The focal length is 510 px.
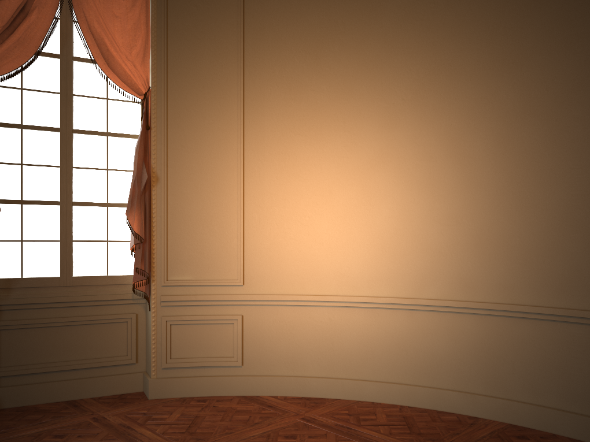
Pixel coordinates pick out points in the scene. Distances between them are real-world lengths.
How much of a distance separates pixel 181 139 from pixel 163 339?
1740 millimetres

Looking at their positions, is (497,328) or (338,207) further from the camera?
(338,207)

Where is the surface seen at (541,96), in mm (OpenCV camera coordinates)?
(1772, -899, 3659)

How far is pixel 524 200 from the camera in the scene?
3705mm

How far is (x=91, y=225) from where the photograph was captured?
179 inches

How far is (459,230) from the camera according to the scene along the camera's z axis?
4.00 meters

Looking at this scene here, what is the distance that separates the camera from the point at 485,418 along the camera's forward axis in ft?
12.4

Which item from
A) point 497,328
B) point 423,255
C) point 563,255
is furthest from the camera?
point 423,255

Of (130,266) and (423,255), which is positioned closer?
(423,255)

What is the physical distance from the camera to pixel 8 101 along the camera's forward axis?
4.34 meters

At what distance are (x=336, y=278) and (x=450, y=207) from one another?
1124 millimetres

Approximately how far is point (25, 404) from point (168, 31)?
3.35 m

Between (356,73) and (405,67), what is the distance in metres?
0.42

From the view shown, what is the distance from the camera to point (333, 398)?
4331mm

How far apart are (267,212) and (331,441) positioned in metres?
2.00

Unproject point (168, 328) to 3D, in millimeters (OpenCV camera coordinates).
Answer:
(-1097, 932, 4453)

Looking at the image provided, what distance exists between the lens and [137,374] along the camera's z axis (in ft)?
15.1

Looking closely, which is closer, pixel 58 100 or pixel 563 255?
pixel 563 255

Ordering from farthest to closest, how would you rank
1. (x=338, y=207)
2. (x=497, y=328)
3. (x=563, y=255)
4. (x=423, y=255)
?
1. (x=338, y=207)
2. (x=423, y=255)
3. (x=497, y=328)
4. (x=563, y=255)

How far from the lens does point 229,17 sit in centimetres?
463

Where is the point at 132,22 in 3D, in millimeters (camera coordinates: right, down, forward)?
(-1391, -1701, 4548)

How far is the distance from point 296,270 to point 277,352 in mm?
738

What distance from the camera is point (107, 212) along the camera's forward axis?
460 cm
